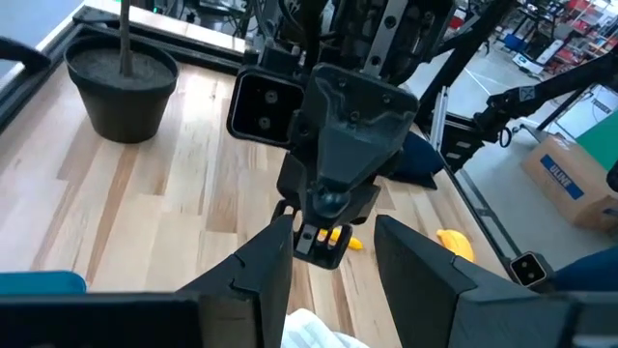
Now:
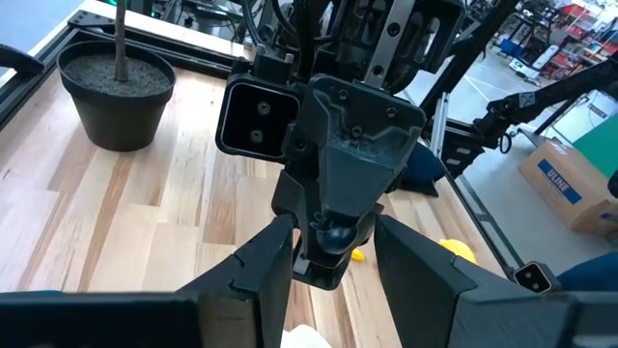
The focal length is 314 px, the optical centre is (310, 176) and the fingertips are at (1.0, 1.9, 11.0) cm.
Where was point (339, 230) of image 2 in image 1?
[333, 195]
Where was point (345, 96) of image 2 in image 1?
[344, 83]
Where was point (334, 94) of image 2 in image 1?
[334, 81]
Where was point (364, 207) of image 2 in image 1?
[356, 176]
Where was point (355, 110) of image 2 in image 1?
[354, 97]
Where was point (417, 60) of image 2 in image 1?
[414, 52]
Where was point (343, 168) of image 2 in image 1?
[339, 145]
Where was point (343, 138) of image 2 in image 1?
[341, 120]
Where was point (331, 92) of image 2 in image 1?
[332, 79]
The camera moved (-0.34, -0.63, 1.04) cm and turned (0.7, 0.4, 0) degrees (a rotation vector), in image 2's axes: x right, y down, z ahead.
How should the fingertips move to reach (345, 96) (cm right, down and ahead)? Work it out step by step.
Same point in image 1: (344, 83)
Lens distortion: small
Corrected for the turn = (344, 83) rotated by (-0.7, -0.4, 0) degrees = (342, 87)
Shift in y = 87 - 96 = -9 px, too small to triangulate
Depth by eye ~ 14.8 cm
Right of the camera = (x - centre x) * depth / focal length = (345 - 310) * 14.8 / 314 = 1.6 cm
Down from the camera = (y - centre y) * depth / focal length = (96 - 176) * 14.8 / 314 = -3.8 cm
From the fingertips = (right, down, depth) - fingertips = (1.6, -3.8, 14.8) - (1.0, 1.9, 11.0) = (0.6, -5.7, 3.8) cm
Would the fingertips close on that exact spot? no
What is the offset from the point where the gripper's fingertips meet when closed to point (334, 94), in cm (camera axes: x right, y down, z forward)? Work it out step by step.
Same point in image 1: (334, 81)
Lens distortion: small
Corrected for the turn = (334, 81) rotated by (-0.7, -0.4, 0) degrees = (332, 85)
Shift in y = 85 - 94 = -9 px, too small to triangulate
Depth by eye ~ 14.9 cm
Right of the camera = (x - centre x) * depth / focal length = (334 - 310) * 14.9 / 314 = 1.1 cm
Down from the camera = (y - centre y) * depth / focal length = (94 - 176) * 14.9 / 314 = -3.9 cm
From the fingertips = (right, down, depth) - fingertips = (1.1, -3.9, 14.9) - (1.0, 1.9, 11.0) = (0.1, -5.8, 3.9) cm
Would the fingertips close on that exact spot? no
